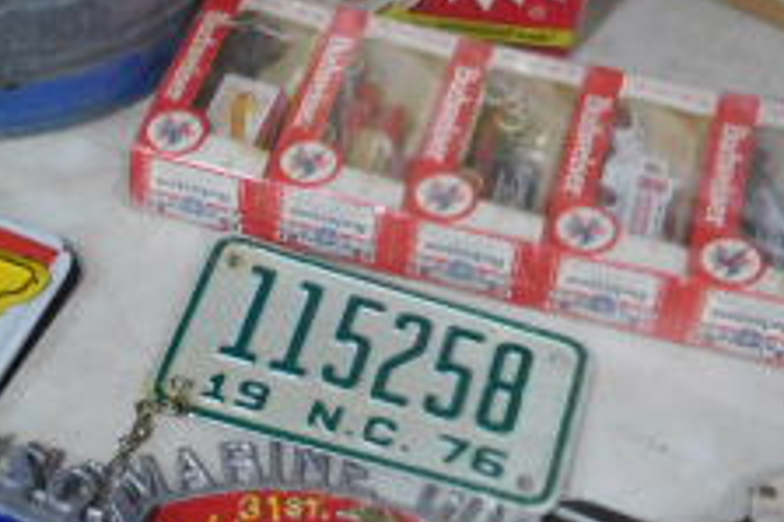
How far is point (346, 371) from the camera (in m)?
0.698
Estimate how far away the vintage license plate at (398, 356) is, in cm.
70.1
